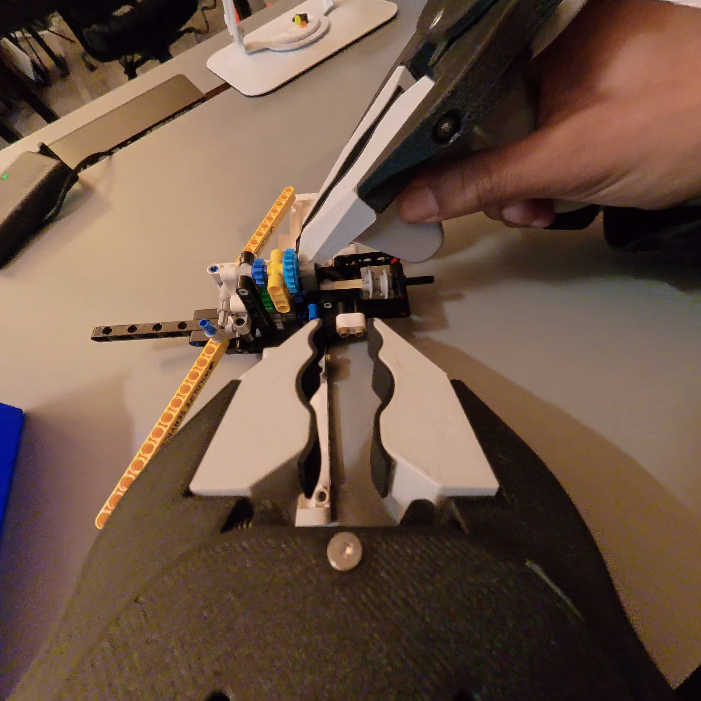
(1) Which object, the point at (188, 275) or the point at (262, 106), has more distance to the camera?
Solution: point at (262, 106)
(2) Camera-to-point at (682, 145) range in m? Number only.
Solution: 0.093
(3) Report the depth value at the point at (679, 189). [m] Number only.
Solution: 0.105
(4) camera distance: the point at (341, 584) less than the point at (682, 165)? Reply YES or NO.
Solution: YES
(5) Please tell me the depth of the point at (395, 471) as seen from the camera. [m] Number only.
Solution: 0.070
